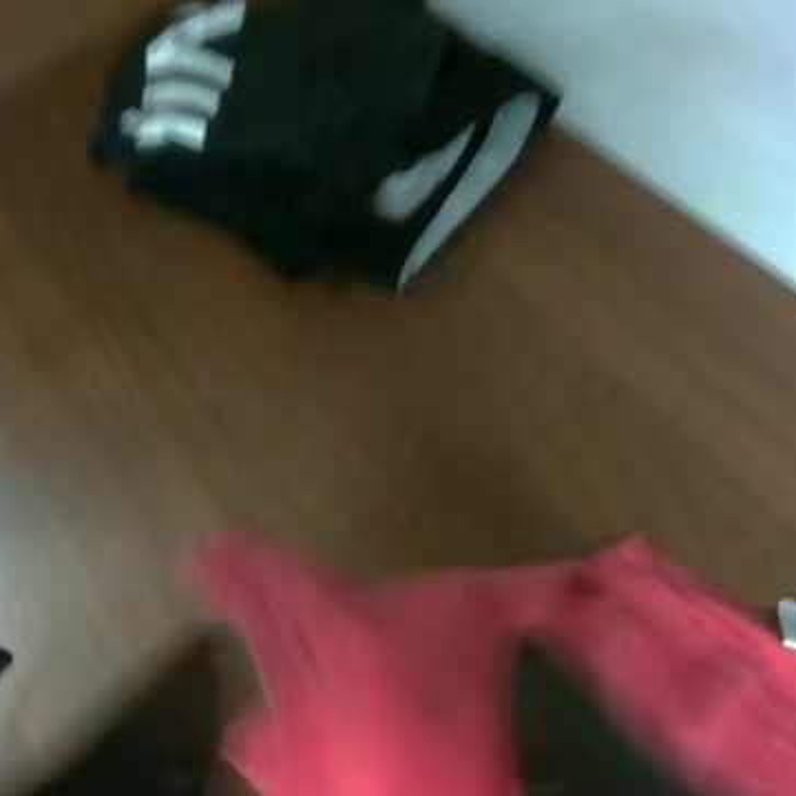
1. left/right + up/down from the gripper's centerline to the red shirt at 381,721
Give it in inches. Just the number. Use signs: + is right and down.
0.4, 10.6
2. How far in front of the tool tip does the red shirt at 381,721 sit along the tool axis, ignoring sideways offset (inches)? Just the number.
8.8
